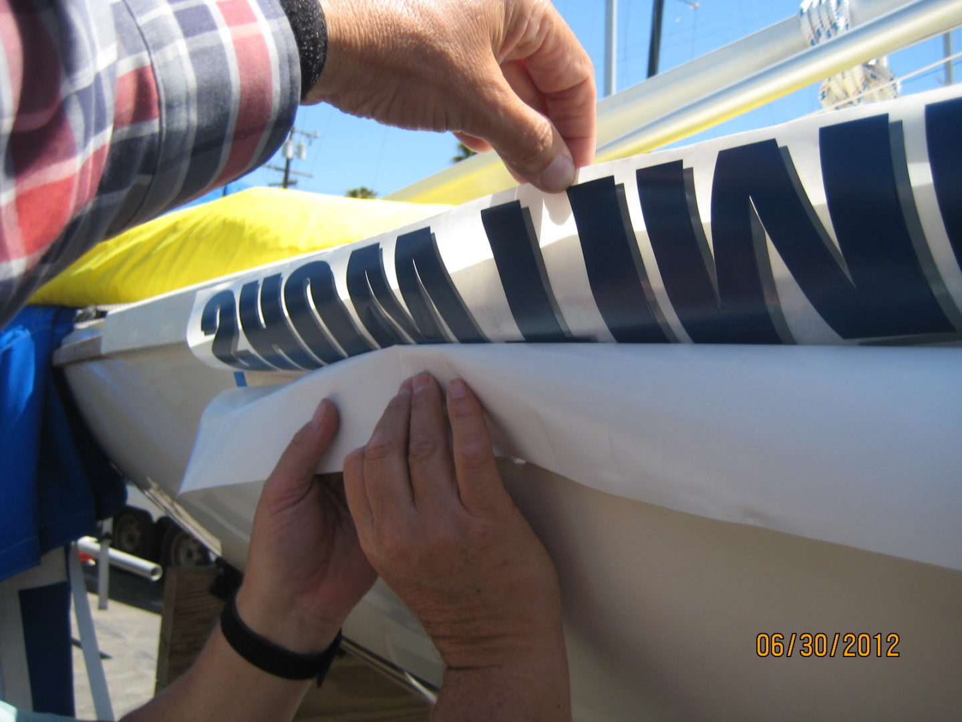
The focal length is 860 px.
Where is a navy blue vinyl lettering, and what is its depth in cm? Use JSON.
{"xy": [869, 238], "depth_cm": 51.5}
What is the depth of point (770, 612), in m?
0.573
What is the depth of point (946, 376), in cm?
48.5
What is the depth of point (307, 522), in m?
0.779
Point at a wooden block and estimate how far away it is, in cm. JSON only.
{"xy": [185, 620], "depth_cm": 134.1}
